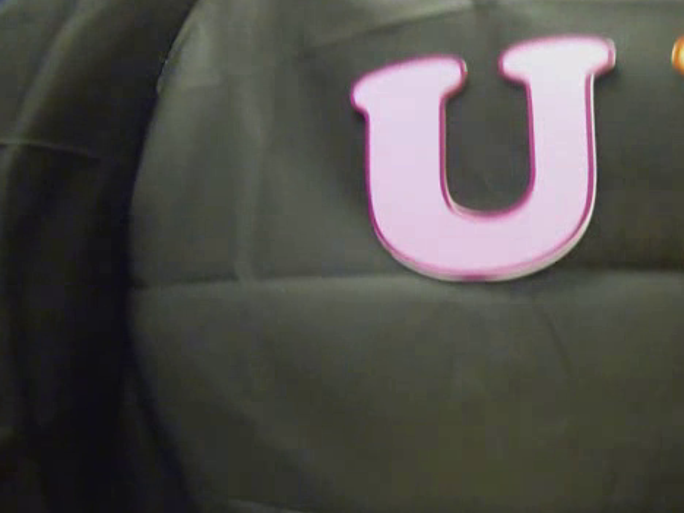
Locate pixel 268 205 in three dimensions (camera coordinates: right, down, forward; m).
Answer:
(-0.103, -0.077, 0.622)

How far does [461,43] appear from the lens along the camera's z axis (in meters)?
0.50

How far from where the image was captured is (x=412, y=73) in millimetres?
527

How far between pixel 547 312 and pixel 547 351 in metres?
0.05

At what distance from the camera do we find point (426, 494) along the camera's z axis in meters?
0.49

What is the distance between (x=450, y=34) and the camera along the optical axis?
0.51 metres

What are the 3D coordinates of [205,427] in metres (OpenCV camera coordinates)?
(-0.224, 0.261, 0.633)

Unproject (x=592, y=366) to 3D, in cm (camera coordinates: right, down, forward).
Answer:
(24.8, 12.5, 40.3)

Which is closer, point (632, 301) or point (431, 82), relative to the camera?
point (632, 301)

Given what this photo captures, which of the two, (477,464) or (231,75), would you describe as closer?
(477,464)

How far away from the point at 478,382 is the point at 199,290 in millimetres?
422

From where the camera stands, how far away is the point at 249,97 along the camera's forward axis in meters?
0.69

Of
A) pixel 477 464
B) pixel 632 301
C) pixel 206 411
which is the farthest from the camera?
pixel 206 411

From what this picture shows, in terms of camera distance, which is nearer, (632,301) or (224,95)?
(632,301)

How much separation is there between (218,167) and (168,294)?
0.22 meters

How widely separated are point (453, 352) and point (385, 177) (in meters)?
0.24

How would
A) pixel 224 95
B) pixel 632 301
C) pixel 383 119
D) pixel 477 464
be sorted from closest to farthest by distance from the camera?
pixel 632 301, pixel 477 464, pixel 383 119, pixel 224 95

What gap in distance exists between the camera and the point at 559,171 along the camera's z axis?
42.3 cm

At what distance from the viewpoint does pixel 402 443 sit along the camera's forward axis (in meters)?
0.50

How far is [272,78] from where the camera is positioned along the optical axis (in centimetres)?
67.0

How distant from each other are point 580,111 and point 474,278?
0.23m

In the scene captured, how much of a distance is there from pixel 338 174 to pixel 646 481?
0.55 metres

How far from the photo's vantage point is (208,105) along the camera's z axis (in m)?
0.75
